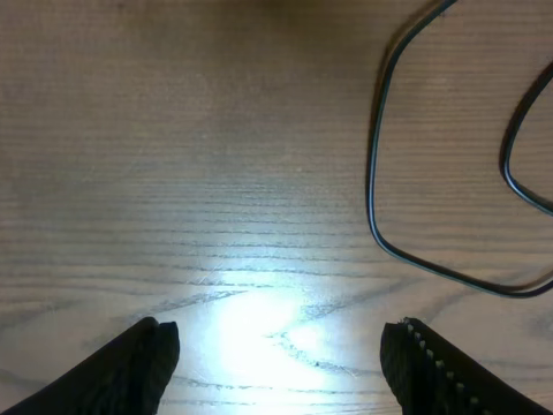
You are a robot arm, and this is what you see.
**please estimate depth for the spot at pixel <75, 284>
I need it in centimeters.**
23.2 cm

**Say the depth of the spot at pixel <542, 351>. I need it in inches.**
10.7 in

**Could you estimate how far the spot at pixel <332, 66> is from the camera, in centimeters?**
21.5 cm

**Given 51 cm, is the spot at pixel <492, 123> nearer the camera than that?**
yes

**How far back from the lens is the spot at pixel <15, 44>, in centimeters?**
19.9 cm

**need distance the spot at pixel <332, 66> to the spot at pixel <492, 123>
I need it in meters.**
0.108 m

